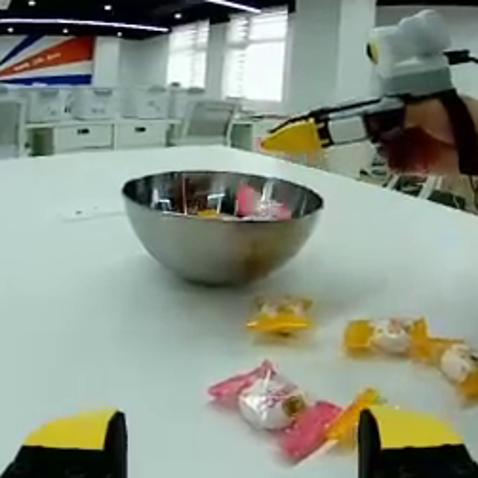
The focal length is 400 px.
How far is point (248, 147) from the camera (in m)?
3.197
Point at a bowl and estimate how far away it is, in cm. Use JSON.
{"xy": [212, 248], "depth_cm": 32.2}
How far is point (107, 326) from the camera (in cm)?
30.9
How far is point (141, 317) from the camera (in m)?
0.329
